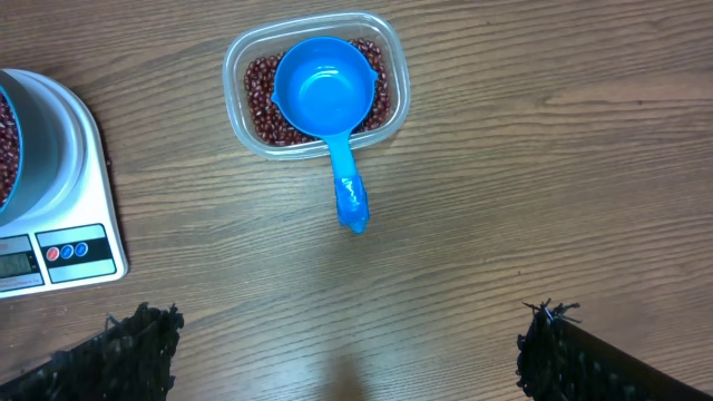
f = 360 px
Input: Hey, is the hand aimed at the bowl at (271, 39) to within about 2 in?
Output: nope
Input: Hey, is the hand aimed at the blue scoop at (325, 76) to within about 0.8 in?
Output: nope
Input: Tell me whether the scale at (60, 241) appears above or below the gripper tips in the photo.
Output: above
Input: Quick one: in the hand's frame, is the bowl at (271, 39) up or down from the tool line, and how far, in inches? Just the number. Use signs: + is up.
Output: 2.6
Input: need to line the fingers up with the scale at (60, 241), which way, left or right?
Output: left
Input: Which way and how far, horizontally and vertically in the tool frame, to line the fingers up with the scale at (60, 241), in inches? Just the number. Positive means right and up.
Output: (-11.7, -4.6)
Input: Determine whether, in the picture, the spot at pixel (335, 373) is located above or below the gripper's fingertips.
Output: below
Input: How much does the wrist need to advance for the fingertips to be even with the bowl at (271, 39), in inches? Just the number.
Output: 10.9
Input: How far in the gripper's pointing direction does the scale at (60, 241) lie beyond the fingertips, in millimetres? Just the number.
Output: 237
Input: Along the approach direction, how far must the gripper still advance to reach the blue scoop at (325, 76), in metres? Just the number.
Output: 0.296
